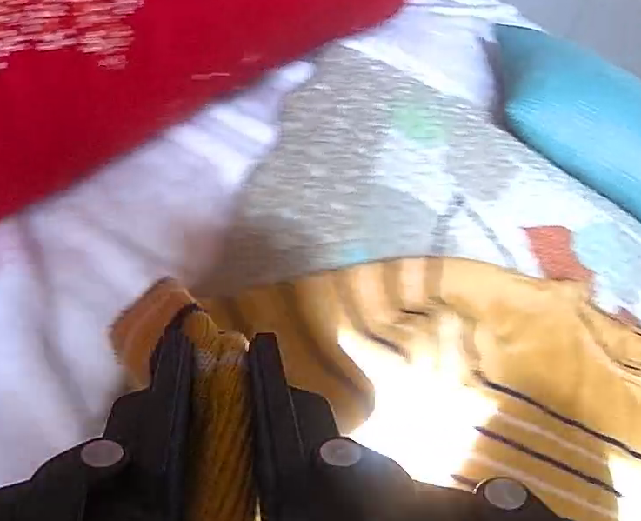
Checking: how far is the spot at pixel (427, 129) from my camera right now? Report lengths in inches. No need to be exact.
22 inches

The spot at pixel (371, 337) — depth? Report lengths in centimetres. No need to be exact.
35 centimetres

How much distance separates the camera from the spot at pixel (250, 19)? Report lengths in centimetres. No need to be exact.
39 centimetres

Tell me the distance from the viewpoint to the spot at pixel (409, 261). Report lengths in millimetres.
407 millimetres

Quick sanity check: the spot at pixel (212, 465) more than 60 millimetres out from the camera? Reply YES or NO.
YES

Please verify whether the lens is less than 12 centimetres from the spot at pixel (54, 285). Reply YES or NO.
NO

